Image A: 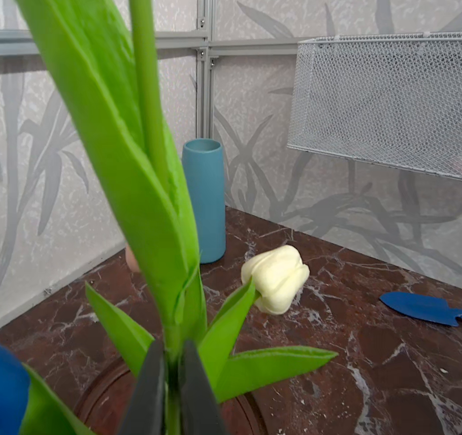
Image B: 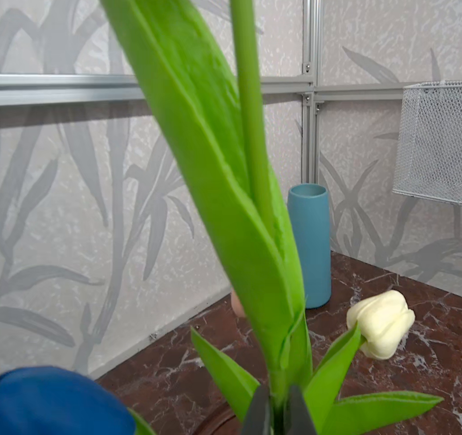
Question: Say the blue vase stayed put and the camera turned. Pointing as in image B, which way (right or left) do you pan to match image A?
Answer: right

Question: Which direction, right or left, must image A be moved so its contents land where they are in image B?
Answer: right

